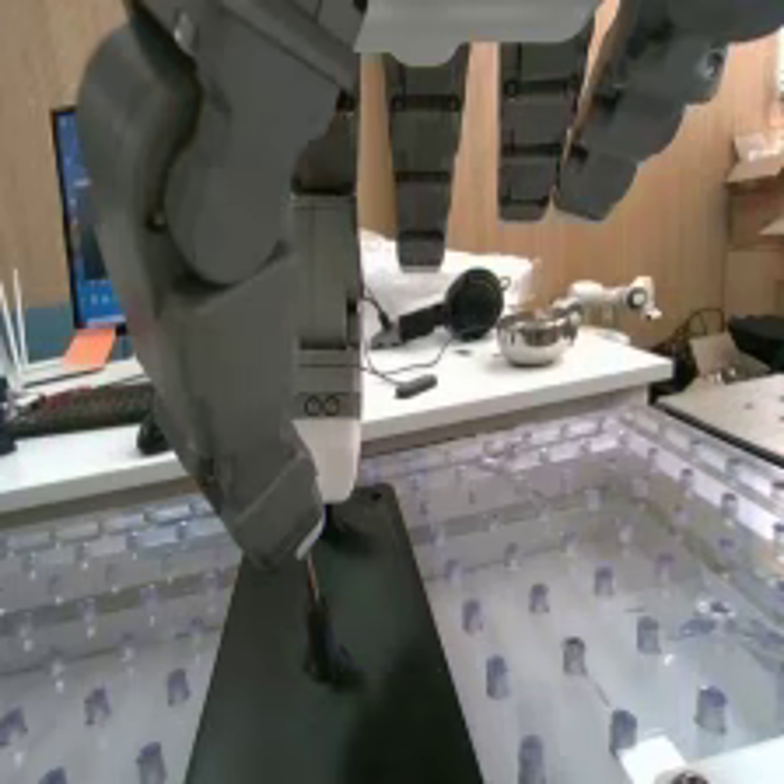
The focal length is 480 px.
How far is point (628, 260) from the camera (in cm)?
265.7
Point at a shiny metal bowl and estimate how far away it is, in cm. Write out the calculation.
Pixel: (533, 337)
Endpoints: (498, 337), (575, 337)
Span in pixels = 575 - 498 = 77 px
True span ≈ 11.4 cm
Distance from the camera = focal length * true span / span in pixels = 480 * 11.4 / 77 = 71.1 cm
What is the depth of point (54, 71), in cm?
219.2
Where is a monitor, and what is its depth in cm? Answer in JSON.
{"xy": [92, 299], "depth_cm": 88.5}
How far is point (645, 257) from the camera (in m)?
2.680
